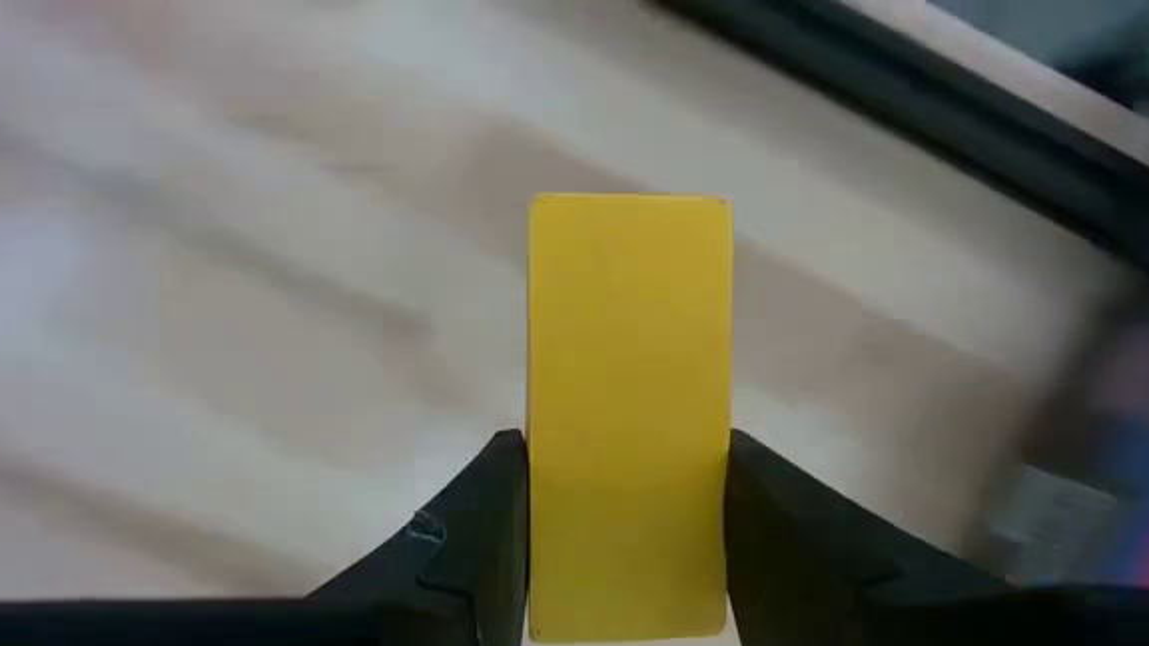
I'd like to know the width of the yellow block at x=629, y=252. In centimetres, please. Tell me briefly. Answer: roughly 2.9 cm
How much length does the yellow block at x=629, y=252 have in centimetres? Tell me briefly. Answer: close to 6.4 cm
What is the distance between the camera and the yellow block at x=629, y=252 in centimetres? Answer in a sentence. Answer: The depth is 9.1 cm.
